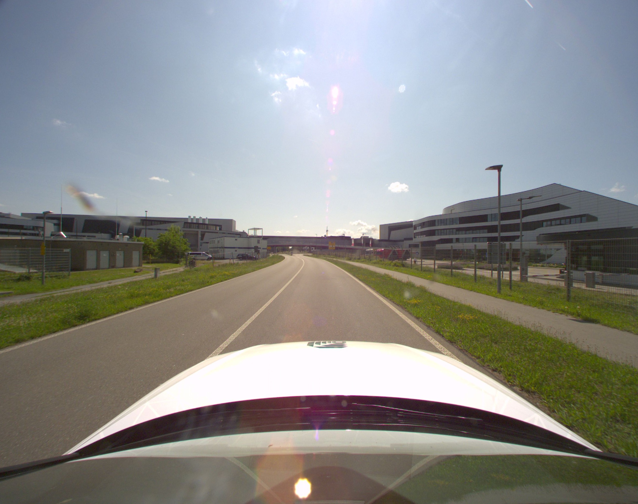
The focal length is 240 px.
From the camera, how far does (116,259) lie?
2906 centimetres

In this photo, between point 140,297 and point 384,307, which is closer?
point 384,307

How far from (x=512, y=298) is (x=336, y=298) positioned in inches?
249

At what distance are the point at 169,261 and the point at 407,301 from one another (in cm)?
4877

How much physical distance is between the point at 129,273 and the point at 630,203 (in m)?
91.3

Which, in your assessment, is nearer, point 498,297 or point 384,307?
point 384,307

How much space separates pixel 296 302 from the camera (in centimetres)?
729

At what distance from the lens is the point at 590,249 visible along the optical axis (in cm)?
741

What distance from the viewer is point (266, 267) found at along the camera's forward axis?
2412 centimetres

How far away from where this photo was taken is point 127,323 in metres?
5.40

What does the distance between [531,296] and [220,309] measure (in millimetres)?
10458

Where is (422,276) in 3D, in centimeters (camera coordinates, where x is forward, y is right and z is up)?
(1544, 640, -164)

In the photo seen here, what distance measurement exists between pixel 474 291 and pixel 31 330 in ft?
44.1

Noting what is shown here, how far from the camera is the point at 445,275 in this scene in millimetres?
16512

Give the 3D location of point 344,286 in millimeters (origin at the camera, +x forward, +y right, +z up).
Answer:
(10385, 930, -1542)

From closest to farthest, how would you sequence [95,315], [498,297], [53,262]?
[95,315] < [498,297] < [53,262]

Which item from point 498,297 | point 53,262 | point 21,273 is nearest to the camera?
point 498,297

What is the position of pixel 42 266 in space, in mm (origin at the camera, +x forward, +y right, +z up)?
(24194, -28503, -1566)

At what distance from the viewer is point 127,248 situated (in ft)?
100

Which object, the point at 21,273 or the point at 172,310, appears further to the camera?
the point at 21,273

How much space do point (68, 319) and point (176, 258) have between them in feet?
161

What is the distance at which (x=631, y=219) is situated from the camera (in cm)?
5125

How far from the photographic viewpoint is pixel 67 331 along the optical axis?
15.8 feet
